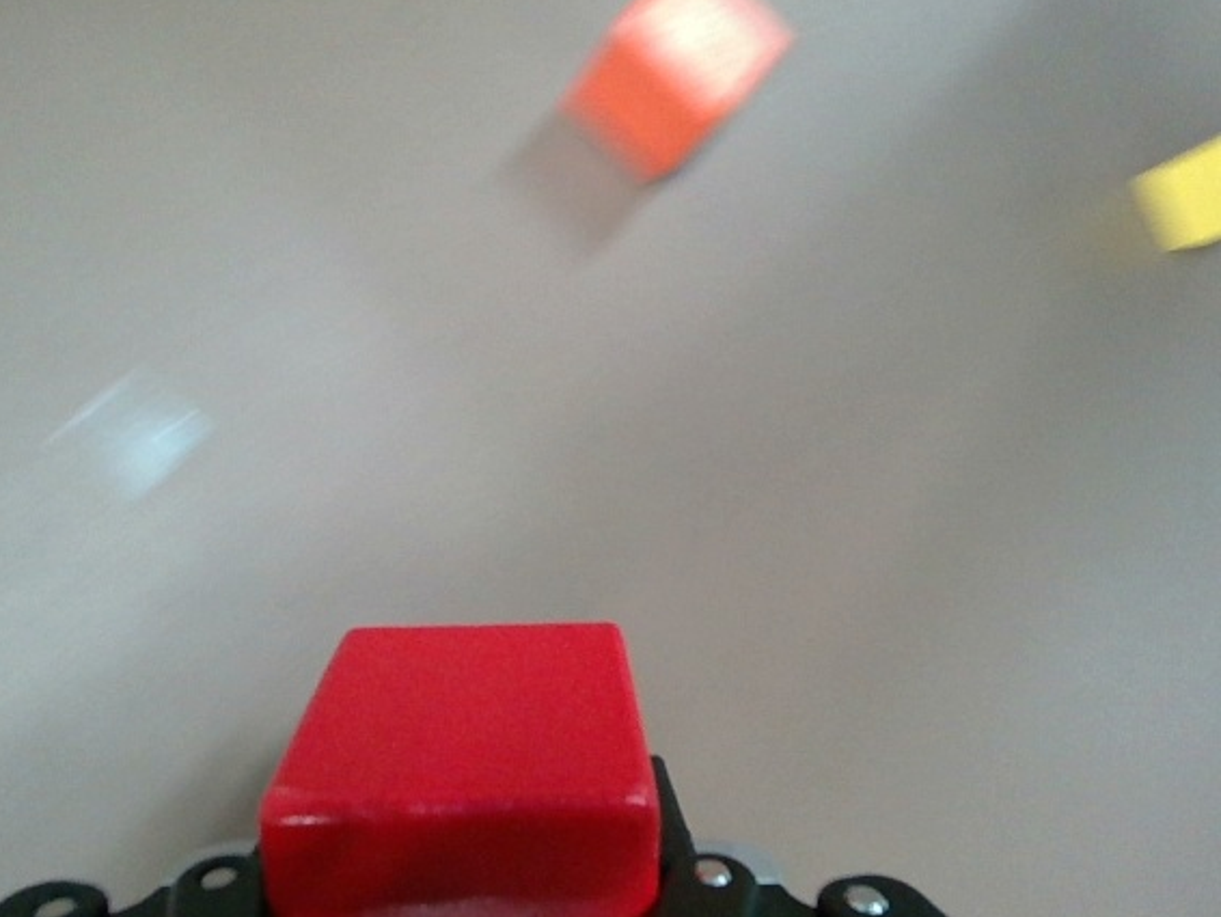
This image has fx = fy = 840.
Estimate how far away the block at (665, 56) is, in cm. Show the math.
Physical span ≈ 5.0 cm
Opposite edges: (622, 17), (727, 113)
Apparent span = √((727 − 622)² + (113 − 17)²) = 142 px
Distance = focal length × physical span / apparent span = 840 × 5.0 / 142 = 29.6 cm
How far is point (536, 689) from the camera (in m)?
0.134
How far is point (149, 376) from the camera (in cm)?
25.2
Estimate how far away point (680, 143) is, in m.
0.318
